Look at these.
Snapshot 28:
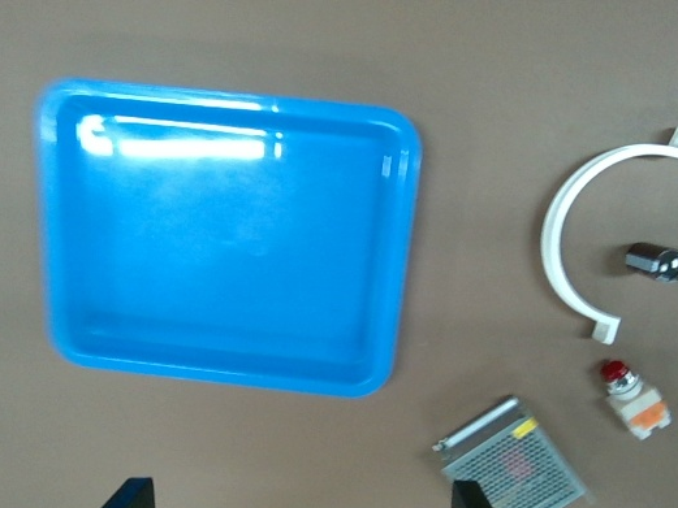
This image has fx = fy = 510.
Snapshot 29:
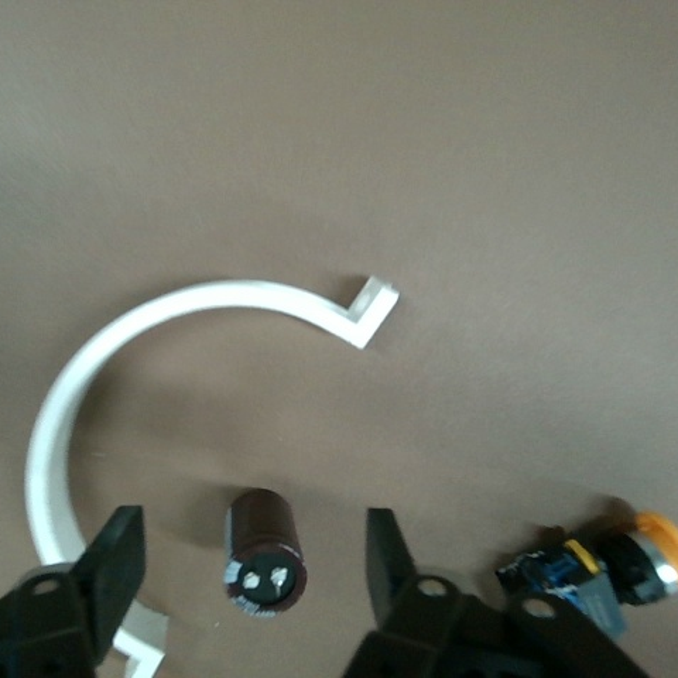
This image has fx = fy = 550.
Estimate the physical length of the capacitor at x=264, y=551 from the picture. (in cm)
5.1 centimetres
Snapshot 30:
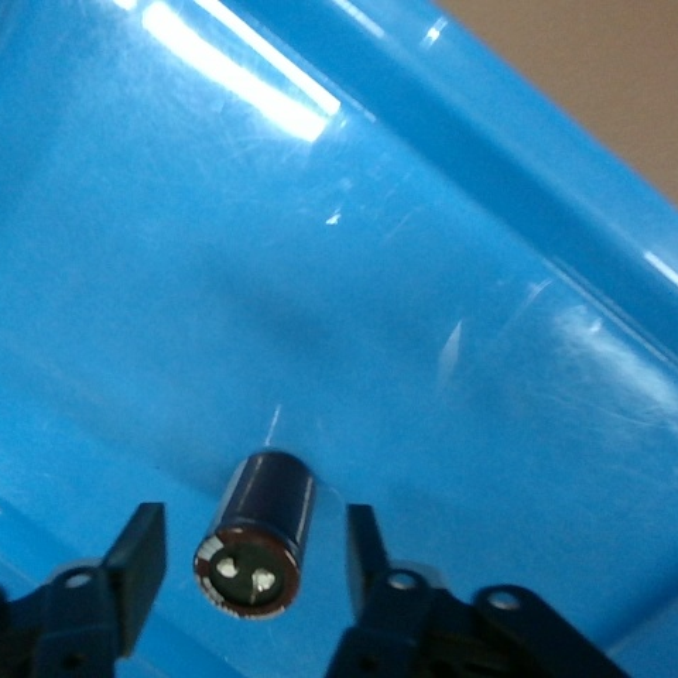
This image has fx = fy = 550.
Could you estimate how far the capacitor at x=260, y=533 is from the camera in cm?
15.0 centimetres
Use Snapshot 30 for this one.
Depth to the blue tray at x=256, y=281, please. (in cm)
17.4 centimetres
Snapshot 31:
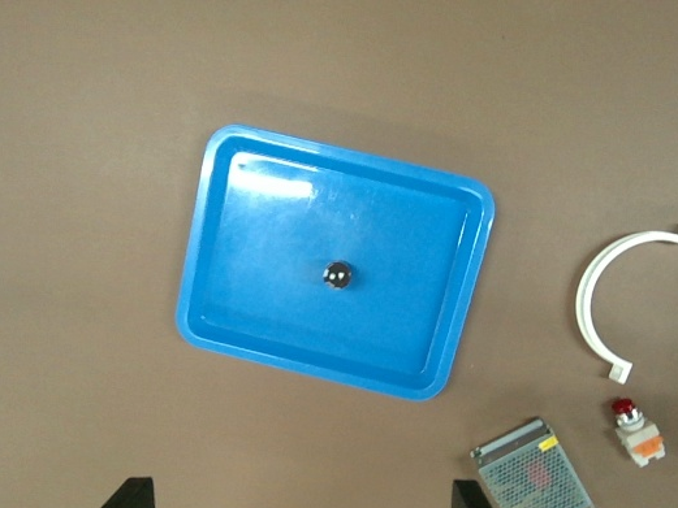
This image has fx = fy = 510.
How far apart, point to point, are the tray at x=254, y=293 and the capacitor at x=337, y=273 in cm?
11.9 centimetres
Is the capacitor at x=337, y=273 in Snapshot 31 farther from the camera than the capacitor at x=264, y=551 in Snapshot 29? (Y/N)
Y
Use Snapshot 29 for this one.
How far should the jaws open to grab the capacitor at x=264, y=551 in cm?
2.8 centimetres
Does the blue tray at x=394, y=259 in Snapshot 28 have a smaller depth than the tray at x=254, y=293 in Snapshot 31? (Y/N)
Y
